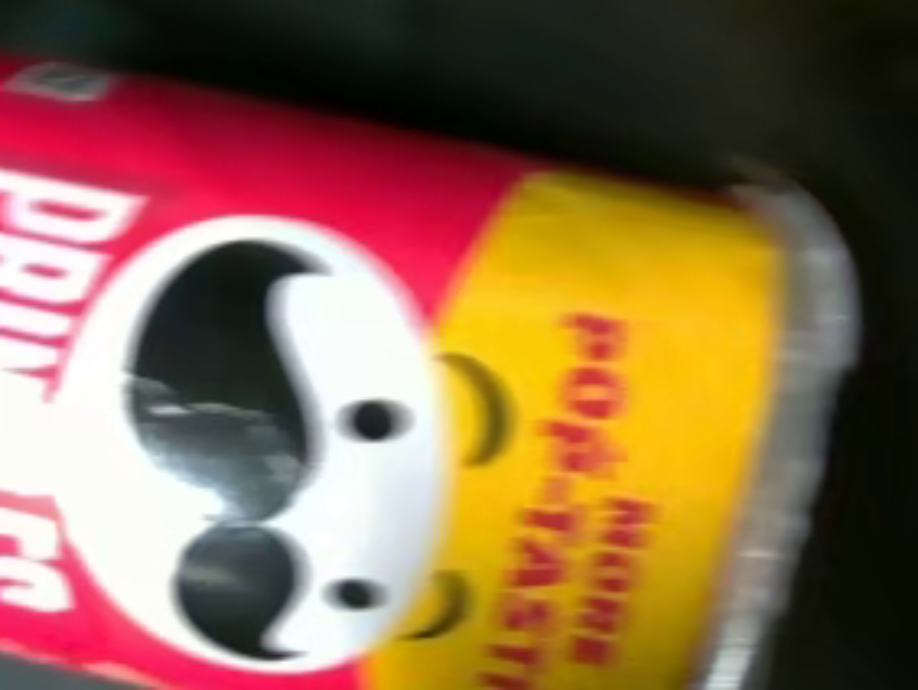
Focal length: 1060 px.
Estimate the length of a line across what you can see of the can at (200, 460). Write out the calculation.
True span ≈ 5.6 cm
Opposite edges: (148, 685), (284, 108)
Apparent span = √((284 - 148)² + (685 - 108)²) = 593 px
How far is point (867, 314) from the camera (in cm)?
14.8
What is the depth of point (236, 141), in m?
0.097
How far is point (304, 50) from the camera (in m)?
0.155
